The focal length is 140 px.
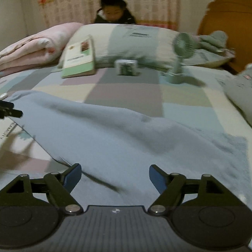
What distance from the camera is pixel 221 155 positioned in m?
0.22

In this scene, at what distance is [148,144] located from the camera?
0.876 feet

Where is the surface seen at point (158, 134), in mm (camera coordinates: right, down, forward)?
(61, 16, 261)

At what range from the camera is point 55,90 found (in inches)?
21.00

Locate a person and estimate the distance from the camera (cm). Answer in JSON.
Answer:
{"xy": [114, 11], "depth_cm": 88.4}

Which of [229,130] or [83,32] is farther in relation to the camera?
[83,32]

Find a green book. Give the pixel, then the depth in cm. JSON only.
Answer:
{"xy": [80, 58], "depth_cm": 63.8}

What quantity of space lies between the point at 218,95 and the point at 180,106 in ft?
0.67

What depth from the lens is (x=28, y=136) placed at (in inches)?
13.36

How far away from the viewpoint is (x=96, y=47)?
645 millimetres

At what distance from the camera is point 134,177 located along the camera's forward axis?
0.23m

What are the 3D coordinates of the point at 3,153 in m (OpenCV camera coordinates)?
(-0.338, 0.071, 0.290)

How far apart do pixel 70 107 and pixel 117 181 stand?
0.28m

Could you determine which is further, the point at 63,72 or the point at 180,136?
the point at 63,72

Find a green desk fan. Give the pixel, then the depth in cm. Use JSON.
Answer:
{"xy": [181, 52], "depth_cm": 45.2}

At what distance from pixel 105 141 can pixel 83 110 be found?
137 mm

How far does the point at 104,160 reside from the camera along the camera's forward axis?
0.26 meters

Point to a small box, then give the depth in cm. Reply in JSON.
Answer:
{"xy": [126, 66], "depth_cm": 55.1}

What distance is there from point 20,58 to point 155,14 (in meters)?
1.93

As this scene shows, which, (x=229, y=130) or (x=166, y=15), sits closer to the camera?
(x=229, y=130)

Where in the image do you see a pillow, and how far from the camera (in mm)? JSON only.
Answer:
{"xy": [130, 42], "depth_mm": 611}

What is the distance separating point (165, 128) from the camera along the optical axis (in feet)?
0.87
